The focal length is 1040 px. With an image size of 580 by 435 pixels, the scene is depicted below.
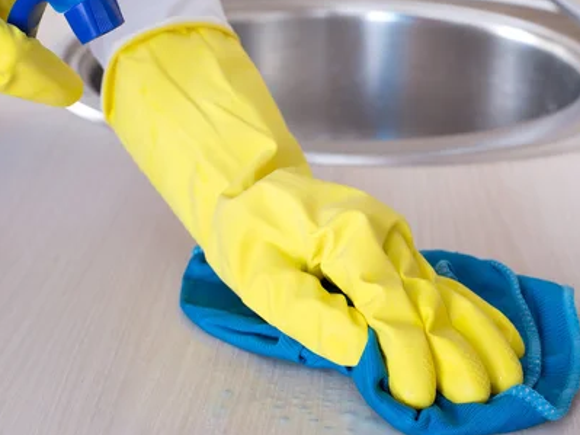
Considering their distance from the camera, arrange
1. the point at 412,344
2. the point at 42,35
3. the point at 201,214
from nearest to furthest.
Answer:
the point at 412,344 → the point at 201,214 → the point at 42,35

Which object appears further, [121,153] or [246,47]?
[246,47]

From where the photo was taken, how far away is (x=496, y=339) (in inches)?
22.0

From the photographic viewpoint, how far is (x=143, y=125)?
67 centimetres

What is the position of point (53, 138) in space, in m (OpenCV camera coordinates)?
(-0.20, -0.07, 0.89)

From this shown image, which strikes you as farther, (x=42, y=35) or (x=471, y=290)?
(x=42, y=35)

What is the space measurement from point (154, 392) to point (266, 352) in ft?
0.22

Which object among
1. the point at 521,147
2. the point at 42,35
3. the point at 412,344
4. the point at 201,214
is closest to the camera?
the point at 412,344

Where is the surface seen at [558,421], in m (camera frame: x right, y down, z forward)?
(0.14, 0.11, 0.54)

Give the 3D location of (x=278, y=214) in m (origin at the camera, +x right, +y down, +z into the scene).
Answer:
(-0.01, 0.00, 0.60)

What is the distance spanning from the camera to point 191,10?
737mm

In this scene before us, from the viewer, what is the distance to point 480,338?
0.56 meters

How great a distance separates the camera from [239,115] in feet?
2.19

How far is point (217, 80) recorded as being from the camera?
680mm

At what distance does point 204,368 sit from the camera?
595 millimetres

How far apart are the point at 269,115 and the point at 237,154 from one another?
52mm

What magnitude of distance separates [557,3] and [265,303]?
568 millimetres

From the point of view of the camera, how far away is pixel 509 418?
526 mm

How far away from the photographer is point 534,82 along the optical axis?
1.18m

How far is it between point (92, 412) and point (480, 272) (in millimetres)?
253

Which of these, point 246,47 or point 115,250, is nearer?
point 115,250

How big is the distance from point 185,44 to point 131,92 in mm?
56

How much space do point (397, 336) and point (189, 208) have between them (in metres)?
0.18
